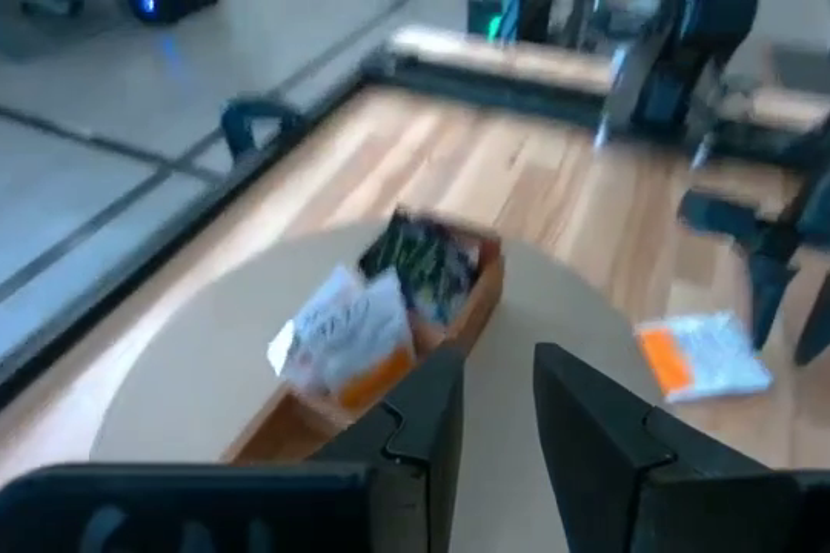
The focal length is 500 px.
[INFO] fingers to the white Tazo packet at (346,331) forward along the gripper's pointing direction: 16.7 cm.
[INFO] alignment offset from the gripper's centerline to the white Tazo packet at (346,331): Left by 7.8 cm / down by 7.1 cm.
